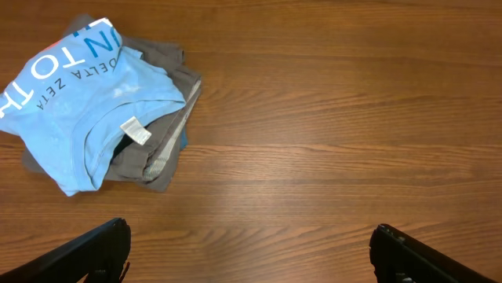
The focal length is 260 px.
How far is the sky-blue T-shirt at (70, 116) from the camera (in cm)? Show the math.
Real span ≈ 22.7 cm
Edges: (33, 153), (139, 52)
Apparent span = √((139 - 33)² + (153 - 52)²) = 146 px
Depth = focal length × real span / apparent span = 260 × 22.7 / 146 = 40.4 cm
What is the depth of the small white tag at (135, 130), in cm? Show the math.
Real span ≈ 4.5 cm
Edges: (126, 121), (146, 141)
Apparent span = √((146 - 126)² + (141 - 121)²) = 28 px
Depth = focal length × real span / apparent span = 260 × 4.5 / 28 = 41.8 cm
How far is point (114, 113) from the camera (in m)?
0.39
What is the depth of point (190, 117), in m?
0.52
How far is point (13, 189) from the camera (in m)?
0.46
